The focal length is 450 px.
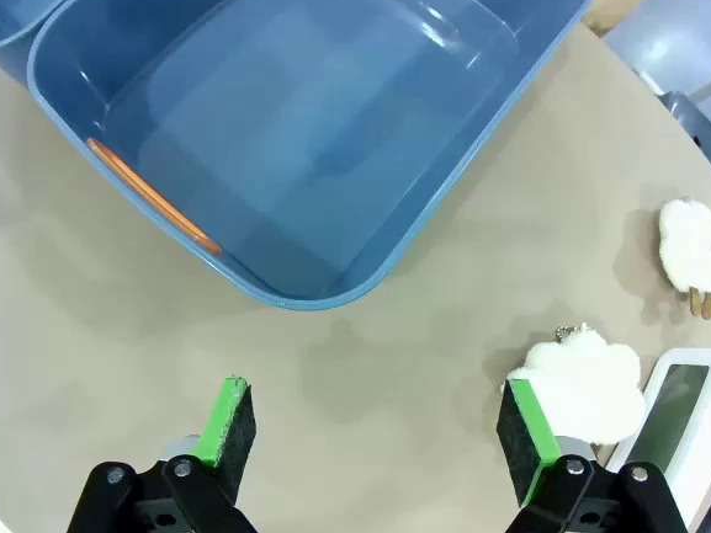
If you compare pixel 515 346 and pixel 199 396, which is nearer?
pixel 199 396

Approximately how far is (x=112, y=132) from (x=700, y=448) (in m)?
0.423

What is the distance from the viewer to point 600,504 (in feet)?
0.273

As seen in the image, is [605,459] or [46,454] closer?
[46,454]

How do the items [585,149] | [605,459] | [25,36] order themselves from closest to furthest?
[25,36], [605,459], [585,149]

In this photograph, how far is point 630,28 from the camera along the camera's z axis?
4.516ft

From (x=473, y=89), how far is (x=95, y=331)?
0.290 metres

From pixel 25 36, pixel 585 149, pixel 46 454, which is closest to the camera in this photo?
pixel 25 36

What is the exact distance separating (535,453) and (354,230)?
0.178 m

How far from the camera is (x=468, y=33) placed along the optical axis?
0.950ft

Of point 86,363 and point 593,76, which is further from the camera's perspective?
point 593,76

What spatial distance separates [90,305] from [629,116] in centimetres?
42.5

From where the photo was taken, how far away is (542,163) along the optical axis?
0.952ft

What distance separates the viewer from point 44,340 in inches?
8.89

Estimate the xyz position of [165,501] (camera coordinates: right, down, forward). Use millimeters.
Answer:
(-44, 54, 86)

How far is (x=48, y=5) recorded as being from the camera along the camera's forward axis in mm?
245

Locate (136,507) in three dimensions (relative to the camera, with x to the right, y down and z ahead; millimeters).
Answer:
(-51, 56, 84)

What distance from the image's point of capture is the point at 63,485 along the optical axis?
0.703 feet

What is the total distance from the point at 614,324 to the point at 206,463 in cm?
29.1

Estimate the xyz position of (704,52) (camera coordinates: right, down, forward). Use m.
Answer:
(1.636, -1.015, 1.453)

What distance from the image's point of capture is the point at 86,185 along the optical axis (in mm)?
242

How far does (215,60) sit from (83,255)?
0.149 m

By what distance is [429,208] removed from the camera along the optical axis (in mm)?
170
